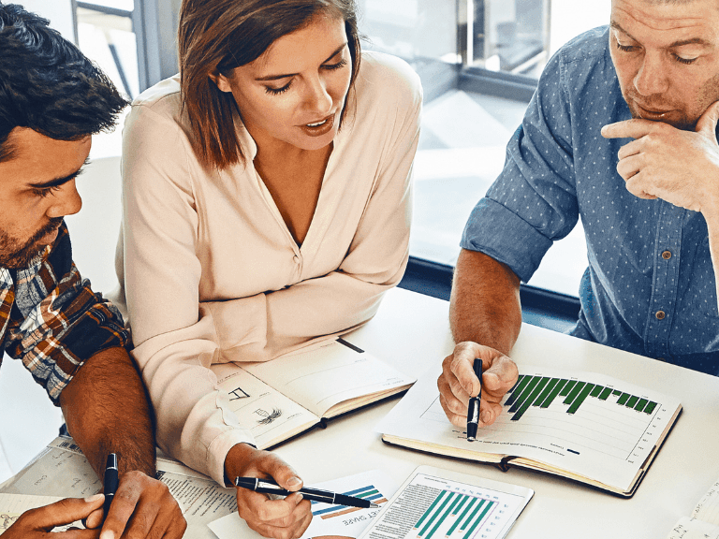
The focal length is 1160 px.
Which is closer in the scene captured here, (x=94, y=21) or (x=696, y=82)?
(x=696, y=82)

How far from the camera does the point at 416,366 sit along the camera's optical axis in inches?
73.6

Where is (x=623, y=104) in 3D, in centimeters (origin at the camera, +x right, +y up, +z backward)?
(47, 30, -204)

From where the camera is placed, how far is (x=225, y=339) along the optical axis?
191cm

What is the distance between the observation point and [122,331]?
187cm

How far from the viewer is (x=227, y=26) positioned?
1.82 meters

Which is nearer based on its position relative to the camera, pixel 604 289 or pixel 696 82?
pixel 696 82

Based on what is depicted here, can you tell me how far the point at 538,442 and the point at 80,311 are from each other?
0.74 metres

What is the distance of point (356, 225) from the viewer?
2.06m

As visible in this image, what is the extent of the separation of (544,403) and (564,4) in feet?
6.54

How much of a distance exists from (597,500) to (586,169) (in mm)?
759

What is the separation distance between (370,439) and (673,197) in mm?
591

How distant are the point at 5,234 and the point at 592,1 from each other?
223 centimetres

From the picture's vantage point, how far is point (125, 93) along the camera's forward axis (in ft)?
12.6

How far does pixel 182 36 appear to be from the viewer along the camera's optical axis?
1.90 meters

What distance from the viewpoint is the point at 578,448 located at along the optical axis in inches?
62.0

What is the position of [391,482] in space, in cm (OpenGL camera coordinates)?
(5, -29, -157)

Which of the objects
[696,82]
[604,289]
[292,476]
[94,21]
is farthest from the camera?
[94,21]

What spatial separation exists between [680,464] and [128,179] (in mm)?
960

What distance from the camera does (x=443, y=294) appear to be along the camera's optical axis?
382 cm

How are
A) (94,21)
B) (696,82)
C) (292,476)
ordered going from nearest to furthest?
(292,476), (696,82), (94,21)

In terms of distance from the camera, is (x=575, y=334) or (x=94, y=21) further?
(x=94, y=21)

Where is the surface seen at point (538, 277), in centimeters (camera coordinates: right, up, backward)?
(59, -3, -378)
